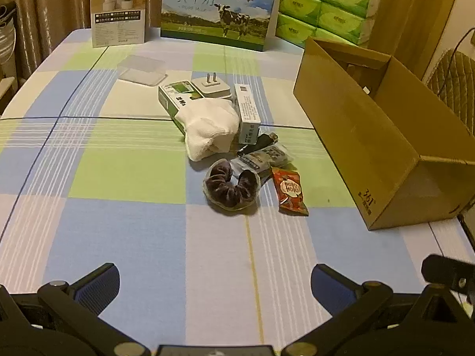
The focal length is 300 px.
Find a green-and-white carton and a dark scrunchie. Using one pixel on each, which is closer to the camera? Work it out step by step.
Green-and-white carton: pixel (303, 7), depth ≈ 65.1 cm
Dark scrunchie: pixel (231, 195), depth ≈ 31.9 cm
Depths: 31.9 < 65.1
Answer: dark scrunchie
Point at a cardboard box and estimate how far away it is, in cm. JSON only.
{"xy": [408, 162], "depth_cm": 26.3}
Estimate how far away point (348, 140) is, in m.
0.38
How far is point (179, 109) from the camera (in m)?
0.38
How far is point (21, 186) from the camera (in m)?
0.32
